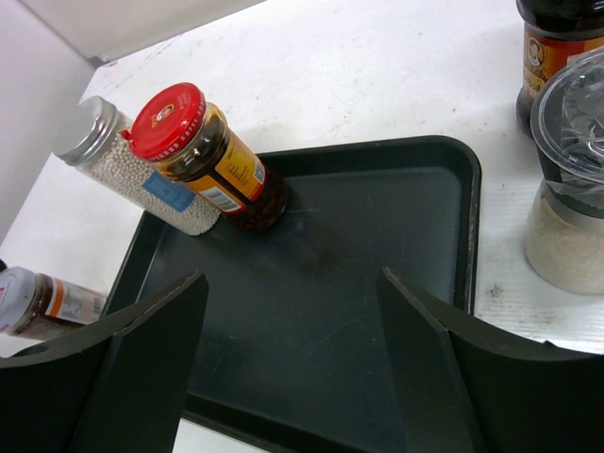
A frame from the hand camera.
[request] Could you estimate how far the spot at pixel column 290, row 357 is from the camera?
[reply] 28.4 centimeters
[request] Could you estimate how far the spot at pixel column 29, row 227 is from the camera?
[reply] 57.9 centimeters
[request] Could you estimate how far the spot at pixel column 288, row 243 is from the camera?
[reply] 33.3 centimeters
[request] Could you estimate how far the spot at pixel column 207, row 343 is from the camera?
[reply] 32.6 centimeters
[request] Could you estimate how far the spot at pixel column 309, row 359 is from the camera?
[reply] 27.6 centimeters
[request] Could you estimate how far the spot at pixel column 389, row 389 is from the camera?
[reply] 24.2 centimeters
